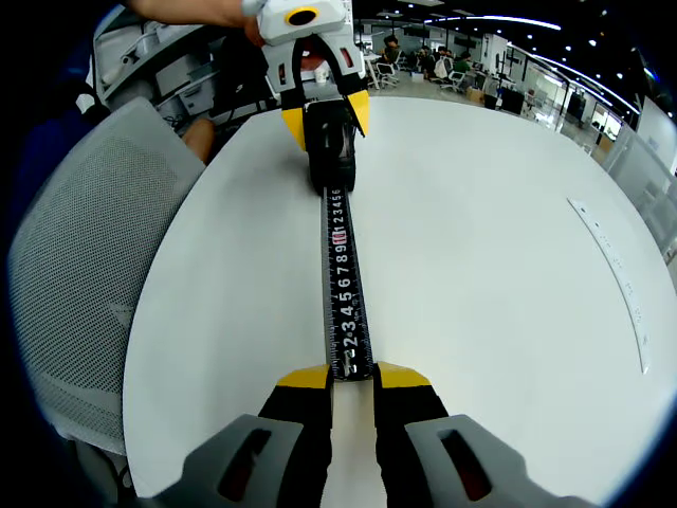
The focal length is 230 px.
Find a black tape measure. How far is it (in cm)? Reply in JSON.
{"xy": [351, 360], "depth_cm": 11.3}
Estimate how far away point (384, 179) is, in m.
0.232
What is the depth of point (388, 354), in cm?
12.9
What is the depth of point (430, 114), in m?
0.375
